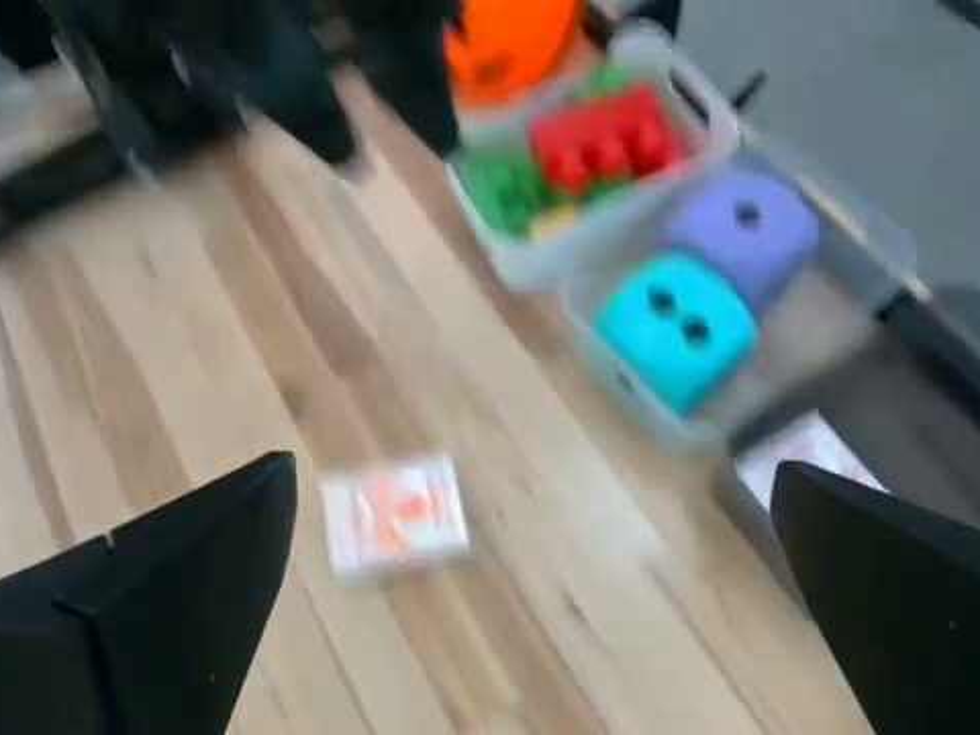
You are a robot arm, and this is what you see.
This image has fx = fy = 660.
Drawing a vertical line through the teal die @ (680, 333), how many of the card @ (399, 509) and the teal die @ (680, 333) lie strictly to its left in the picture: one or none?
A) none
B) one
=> B)
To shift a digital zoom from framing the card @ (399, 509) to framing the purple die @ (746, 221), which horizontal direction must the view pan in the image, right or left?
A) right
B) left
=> A)
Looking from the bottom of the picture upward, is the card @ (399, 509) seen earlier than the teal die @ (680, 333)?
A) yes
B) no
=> A)
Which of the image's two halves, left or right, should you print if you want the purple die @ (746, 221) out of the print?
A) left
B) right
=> A)
